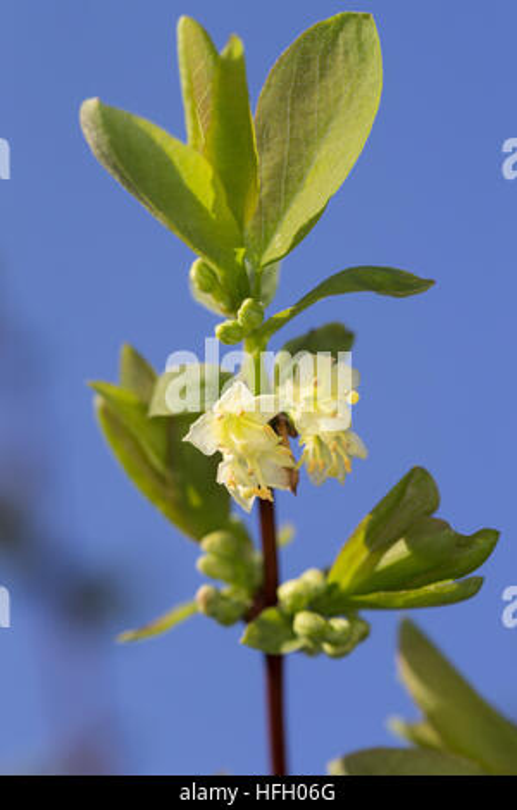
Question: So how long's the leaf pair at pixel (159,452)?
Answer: About 23 mm, I think.

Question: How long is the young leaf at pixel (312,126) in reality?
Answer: About 27 mm, I think.

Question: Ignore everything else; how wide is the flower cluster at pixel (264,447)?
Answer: About 16 mm across.

